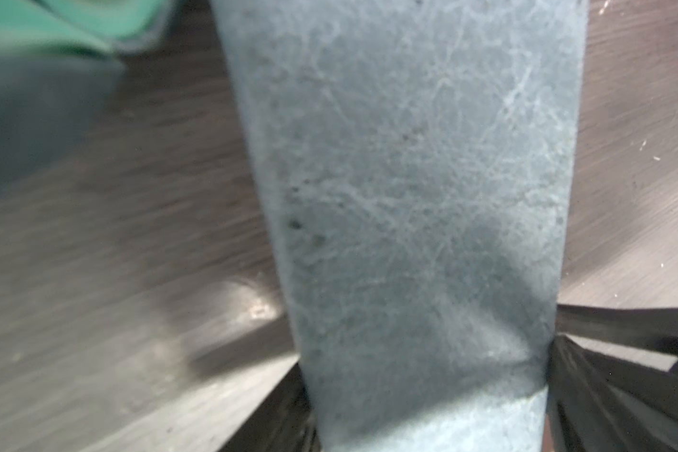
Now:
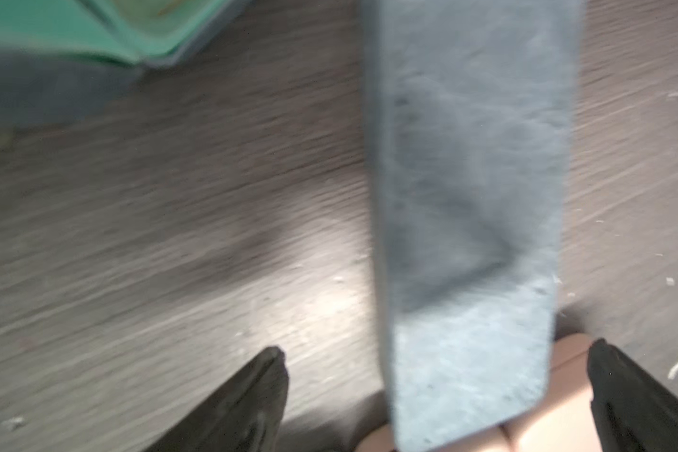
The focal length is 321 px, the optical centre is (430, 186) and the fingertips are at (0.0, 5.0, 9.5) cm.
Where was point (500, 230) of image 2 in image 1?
[471, 349]
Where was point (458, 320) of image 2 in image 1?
out of view
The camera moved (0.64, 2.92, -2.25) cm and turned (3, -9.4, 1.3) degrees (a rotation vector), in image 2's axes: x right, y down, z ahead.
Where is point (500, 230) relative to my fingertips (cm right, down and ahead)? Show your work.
In image 1: (471, 349)
Lens distortion: small
With the camera's turn undone = (471, 349) rotated by (-3, 9.4, -1.3) degrees = (532, 376)
Shift in y = 376 - 230 = 146 px
Pixels from centre = 376 - 186 = 190 px
Depth = (focal length * move down - pixels from centre * move ahead) / shift = (321 * 2.92 - 190 * (-2.25)) / 146 = (937.32 - (-427.5)) / 146 = 1364.82 / 146 = 9.3 cm
Right of the camera = (x - centre x) * depth / focal length = (500 - 430) * 9.3 / 321 = 2.0 cm
Down from the camera = (y - centre y) * depth / focal length = (230 - 186) * 9.3 / 321 = 1.3 cm
Offset = (right, down, depth) - fingertips = (2.0, 1.3, 9.3) - (0.0, 5.0, 9.5) = (2.0, -3.7, -0.2) cm
Between the fingers? no
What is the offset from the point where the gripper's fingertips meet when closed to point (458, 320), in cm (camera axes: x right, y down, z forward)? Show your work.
In image 1: out of view, so can't triangulate
Depth by eye ~ 10.2 cm
Right of the camera ~ 0.9 cm
Down from the camera ~ 4.0 cm
Offset = (right, down, depth) - fingertips = (0.9, 4.0, 10.2) - (0.0, 5.0, 9.5) = (0.9, -1.0, 0.7) cm
Between the fingers? maybe
